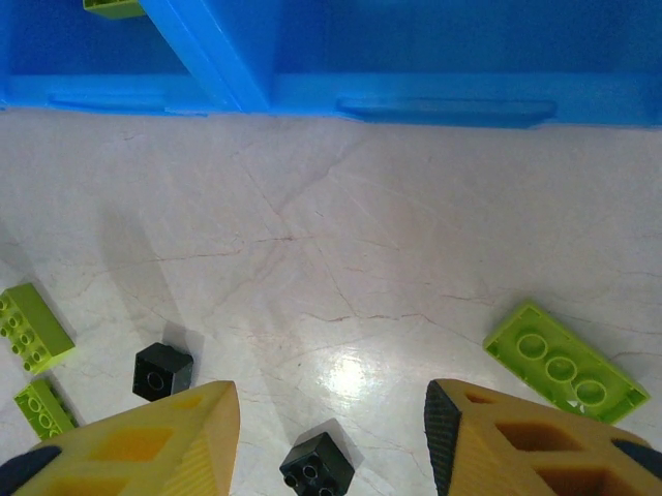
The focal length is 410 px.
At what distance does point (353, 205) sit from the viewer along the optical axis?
216mm

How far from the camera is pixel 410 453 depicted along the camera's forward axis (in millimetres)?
236

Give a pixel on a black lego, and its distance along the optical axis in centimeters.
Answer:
[318,465], 23.7 centimeters

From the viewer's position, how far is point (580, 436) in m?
0.064

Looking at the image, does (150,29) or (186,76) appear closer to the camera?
(186,76)

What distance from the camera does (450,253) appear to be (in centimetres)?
20.4

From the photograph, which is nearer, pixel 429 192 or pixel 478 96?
pixel 478 96

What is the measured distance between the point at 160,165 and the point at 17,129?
129mm

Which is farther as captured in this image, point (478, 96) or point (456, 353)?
point (456, 353)

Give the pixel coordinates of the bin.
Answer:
[414, 93]

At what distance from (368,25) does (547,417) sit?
0.606 ft

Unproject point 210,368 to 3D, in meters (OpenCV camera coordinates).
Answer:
(-0.078, 0.080, 0.274)

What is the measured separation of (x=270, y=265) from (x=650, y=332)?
19.0 cm

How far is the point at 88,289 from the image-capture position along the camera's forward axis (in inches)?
11.78

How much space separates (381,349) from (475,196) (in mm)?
97

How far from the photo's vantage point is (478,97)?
0.134 meters

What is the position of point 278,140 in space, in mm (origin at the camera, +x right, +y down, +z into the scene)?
(-26, -60, 223)

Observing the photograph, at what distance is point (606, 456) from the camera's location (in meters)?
0.059

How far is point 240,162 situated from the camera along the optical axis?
0.766ft
